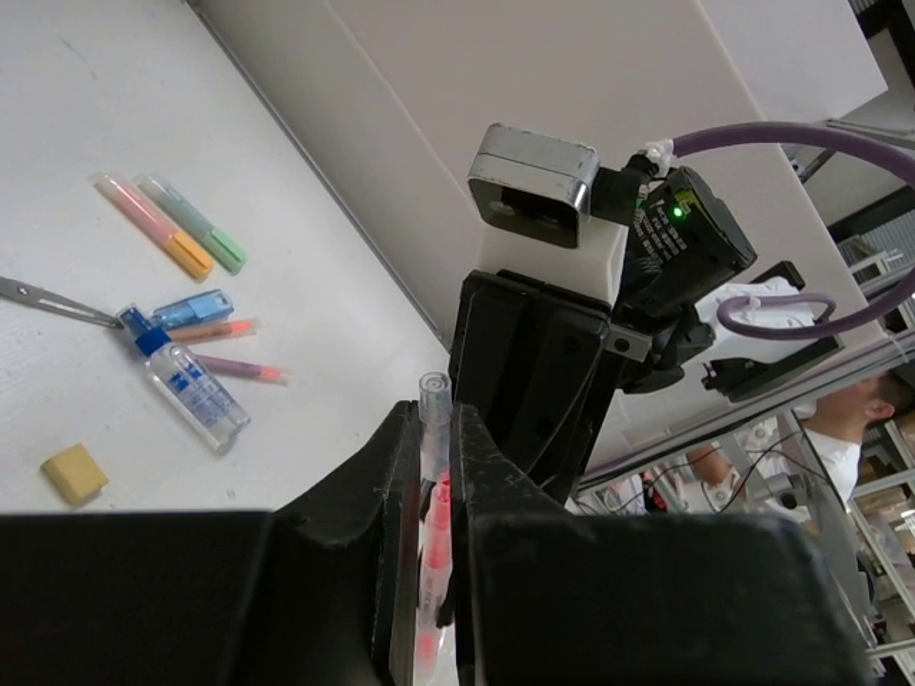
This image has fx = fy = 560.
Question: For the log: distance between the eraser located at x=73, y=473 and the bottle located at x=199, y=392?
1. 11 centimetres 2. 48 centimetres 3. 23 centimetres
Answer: 1.

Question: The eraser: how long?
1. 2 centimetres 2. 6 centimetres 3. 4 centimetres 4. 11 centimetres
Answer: 3.

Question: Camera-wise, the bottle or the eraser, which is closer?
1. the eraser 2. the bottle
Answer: 1.

